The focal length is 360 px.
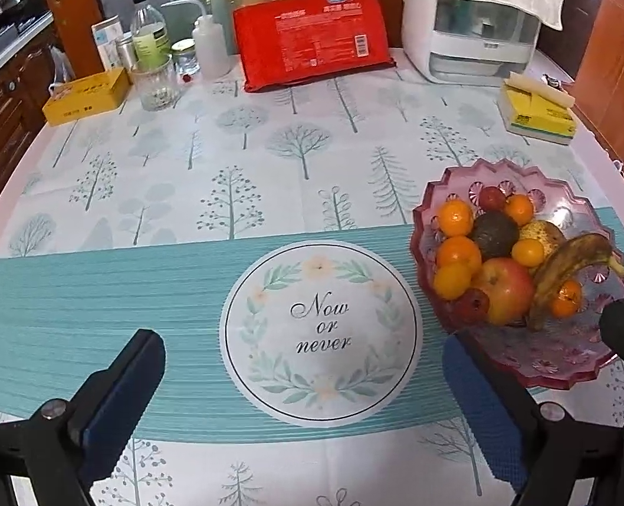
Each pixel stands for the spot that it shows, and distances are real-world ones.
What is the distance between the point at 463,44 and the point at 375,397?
57.9 centimetres

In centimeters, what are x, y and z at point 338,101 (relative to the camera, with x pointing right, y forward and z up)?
(4.6, 57.8, 25.8)

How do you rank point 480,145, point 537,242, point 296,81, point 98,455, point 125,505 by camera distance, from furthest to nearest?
point 296,81
point 480,145
point 537,242
point 125,505
point 98,455

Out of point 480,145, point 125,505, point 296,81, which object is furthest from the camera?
point 296,81

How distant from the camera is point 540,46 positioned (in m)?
2.40

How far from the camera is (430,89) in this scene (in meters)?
0.60

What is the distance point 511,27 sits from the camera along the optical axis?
1.641ft

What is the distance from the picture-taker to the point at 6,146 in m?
1.11

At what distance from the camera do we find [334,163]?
19.27 inches

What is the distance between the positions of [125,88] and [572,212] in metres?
0.81

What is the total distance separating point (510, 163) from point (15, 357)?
66.0cm

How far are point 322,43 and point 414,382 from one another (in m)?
0.55

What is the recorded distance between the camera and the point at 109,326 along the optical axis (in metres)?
0.35

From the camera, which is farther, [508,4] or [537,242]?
[508,4]

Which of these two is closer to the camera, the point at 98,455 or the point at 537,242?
the point at 98,455

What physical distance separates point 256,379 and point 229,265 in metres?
0.14

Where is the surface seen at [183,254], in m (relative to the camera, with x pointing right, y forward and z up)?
(-0.151, 0.409, -0.002)

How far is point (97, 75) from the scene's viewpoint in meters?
0.61

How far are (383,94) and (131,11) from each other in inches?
22.92

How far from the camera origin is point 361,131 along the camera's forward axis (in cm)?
52.8

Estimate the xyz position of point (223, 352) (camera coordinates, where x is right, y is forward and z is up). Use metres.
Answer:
(-0.086, 0.343, -0.099)

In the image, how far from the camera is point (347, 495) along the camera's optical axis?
0.26 metres

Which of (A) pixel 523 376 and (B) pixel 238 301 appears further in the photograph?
(B) pixel 238 301
